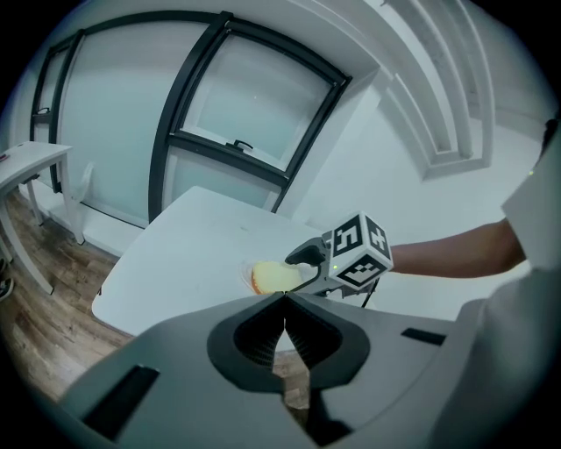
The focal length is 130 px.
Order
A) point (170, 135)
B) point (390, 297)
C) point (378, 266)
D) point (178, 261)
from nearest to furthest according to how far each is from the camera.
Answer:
1. point (378, 266)
2. point (178, 261)
3. point (170, 135)
4. point (390, 297)

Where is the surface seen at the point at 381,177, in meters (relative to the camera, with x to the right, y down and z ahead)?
(0.628, -0.300, 0.673)

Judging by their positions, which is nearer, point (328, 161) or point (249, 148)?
point (328, 161)

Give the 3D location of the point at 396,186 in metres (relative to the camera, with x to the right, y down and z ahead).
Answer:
(0.815, -0.278, 0.729)

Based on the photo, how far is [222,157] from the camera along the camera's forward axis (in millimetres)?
679

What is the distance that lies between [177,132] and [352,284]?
0.973 meters

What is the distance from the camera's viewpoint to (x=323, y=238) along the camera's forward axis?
234mm

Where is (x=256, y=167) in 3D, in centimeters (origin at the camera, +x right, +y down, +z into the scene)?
(-14.2, -35.3, 74.5)

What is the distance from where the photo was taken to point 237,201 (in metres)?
0.570

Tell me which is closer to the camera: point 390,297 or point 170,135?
point 170,135

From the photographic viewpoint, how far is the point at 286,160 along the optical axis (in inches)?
31.55

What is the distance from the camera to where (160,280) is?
18.3 centimetres

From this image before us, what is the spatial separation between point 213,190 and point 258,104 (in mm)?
601

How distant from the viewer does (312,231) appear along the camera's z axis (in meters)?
0.694

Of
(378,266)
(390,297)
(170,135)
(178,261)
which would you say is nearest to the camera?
(378,266)

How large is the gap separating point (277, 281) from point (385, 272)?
21.6 centimetres

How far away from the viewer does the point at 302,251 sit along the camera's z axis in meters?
0.279

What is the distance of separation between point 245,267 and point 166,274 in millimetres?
170

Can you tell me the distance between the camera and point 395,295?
0.720 metres

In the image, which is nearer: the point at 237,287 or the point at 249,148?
the point at 237,287

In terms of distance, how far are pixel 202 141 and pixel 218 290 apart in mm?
765

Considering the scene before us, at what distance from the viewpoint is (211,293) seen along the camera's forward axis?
0.714ft

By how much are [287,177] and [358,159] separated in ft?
1.394
